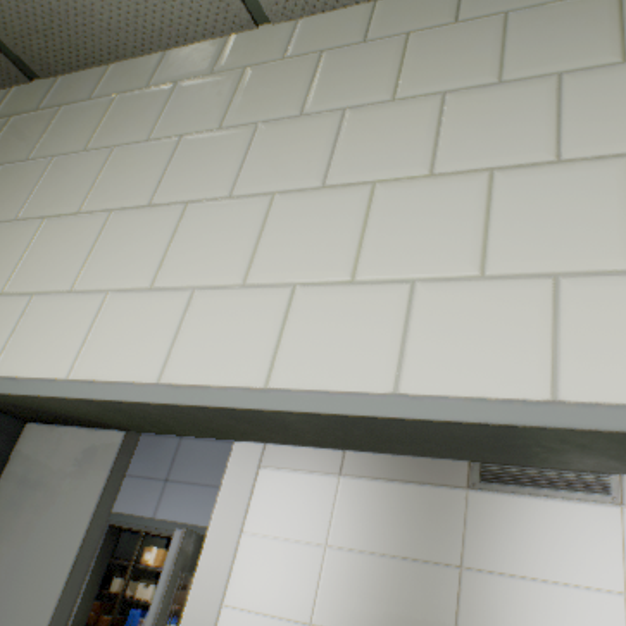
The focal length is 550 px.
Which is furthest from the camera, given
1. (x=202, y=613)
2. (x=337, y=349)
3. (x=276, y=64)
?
(x=202, y=613)

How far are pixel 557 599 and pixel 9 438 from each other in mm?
3203

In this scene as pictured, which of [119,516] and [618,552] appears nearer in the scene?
[618,552]

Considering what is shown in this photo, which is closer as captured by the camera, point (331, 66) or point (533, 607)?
point (331, 66)

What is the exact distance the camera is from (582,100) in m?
1.02

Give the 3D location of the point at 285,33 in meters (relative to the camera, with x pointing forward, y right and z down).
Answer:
(1.62, -0.07, -0.83)

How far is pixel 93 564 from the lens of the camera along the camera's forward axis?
21.4 feet

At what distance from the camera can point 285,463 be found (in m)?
4.61

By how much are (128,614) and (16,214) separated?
10.4 m

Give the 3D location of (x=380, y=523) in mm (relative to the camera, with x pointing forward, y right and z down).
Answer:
(4026, 513, 1505)

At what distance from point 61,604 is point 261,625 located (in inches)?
126

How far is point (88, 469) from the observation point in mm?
1431

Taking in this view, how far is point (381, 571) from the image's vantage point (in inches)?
152

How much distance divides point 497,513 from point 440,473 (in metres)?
0.48

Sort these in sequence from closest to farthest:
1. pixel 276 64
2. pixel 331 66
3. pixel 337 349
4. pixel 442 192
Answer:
pixel 337 349, pixel 442 192, pixel 331 66, pixel 276 64

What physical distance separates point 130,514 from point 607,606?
16.7 ft

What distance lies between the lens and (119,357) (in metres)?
1.23

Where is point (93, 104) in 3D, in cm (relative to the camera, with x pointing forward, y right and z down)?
(189, -70, -69)

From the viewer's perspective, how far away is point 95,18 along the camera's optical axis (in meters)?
1.83

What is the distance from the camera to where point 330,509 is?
425 centimetres

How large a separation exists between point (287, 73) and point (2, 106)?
127 centimetres

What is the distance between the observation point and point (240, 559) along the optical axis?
4.40 metres

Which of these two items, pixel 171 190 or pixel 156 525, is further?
pixel 156 525
